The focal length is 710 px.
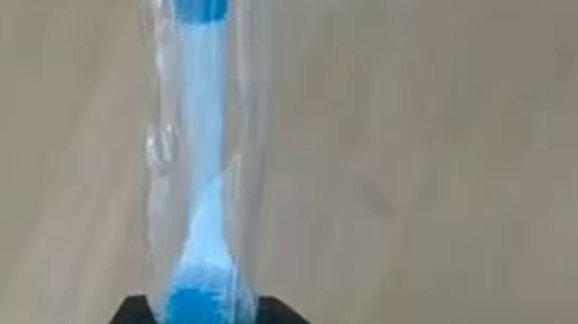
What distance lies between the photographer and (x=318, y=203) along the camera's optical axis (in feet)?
0.608

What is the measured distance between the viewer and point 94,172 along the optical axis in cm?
19.4

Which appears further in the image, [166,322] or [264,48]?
[264,48]

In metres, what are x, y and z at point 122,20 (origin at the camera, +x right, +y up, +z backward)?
(-0.050, 0.042, -0.207)

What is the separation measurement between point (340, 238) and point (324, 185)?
14 mm

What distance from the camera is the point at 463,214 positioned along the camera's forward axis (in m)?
0.181

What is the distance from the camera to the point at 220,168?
3.91 inches

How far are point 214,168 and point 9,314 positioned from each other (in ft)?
0.380

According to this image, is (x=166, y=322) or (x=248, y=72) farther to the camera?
(x=248, y=72)

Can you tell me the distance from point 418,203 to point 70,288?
93mm

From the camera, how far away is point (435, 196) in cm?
18.3

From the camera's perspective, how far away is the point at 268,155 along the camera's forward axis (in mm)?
190

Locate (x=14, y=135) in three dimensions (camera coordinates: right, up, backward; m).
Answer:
(-0.082, 0.008, -0.200)

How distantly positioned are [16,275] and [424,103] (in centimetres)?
11.9

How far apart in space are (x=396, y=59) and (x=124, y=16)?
0.079 metres

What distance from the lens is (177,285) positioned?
0.091 meters

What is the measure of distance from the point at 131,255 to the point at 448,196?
0.269ft

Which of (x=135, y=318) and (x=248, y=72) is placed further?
(x=248, y=72)

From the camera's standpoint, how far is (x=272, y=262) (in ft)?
0.596

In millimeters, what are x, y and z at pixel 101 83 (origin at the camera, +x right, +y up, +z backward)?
(-55, 23, -202)

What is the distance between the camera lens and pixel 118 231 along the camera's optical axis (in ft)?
0.616
